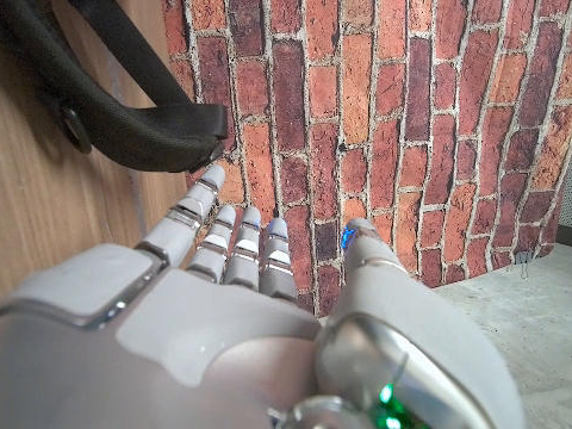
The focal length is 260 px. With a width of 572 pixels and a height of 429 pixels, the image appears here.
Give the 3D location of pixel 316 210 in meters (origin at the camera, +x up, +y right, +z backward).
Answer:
(0.008, 0.064, -0.592)

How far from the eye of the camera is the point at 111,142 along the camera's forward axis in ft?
0.523

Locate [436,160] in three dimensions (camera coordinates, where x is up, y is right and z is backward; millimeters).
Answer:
(111, 333, -623)

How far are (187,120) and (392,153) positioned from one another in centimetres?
49.0

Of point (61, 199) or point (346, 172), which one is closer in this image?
point (61, 199)

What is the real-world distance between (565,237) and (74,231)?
175.1 cm

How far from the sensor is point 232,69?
1.618ft

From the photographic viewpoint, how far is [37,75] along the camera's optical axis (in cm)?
12.5

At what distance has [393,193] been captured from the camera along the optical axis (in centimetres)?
62.5

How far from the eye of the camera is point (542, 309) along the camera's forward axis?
81.2 cm

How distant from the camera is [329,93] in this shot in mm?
538

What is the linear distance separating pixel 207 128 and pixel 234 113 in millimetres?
307

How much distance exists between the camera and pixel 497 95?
61.4 centimetres

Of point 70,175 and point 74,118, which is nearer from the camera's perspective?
point 74,118

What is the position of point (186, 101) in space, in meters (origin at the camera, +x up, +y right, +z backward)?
(0.089, -0.086, -0.224)

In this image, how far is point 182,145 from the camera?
188mm

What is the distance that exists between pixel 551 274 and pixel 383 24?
1036 millimetres

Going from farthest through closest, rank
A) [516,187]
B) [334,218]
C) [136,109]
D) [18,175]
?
[516,187], [334,218], [136,109], [18,175]

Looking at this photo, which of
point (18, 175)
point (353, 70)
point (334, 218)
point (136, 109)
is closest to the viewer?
point (18, 175)

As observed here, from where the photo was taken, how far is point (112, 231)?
8.03 inches

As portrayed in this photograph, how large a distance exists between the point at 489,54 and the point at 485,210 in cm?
32.1

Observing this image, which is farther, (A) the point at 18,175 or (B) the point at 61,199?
(B) the point at 61,199

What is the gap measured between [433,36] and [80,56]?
0.613m
